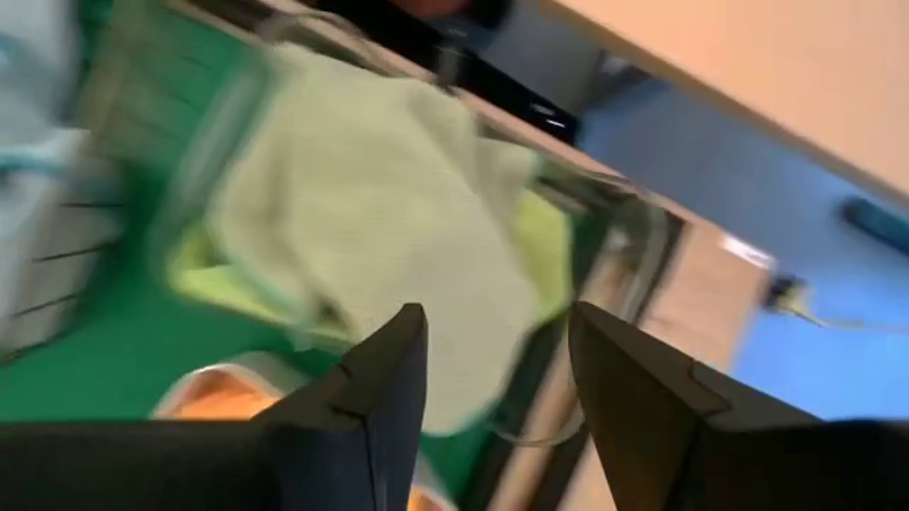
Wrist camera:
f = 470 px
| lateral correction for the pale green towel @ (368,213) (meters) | left by 0.057 |
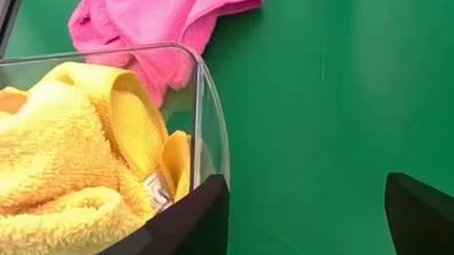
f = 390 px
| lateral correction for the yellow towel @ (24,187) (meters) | left by 0.109 |
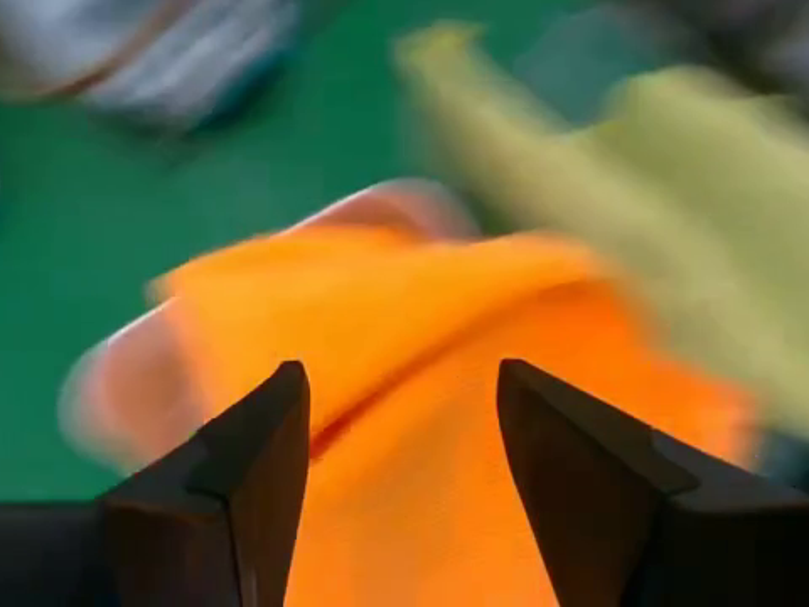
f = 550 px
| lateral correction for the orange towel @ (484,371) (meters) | right by 0.029 |
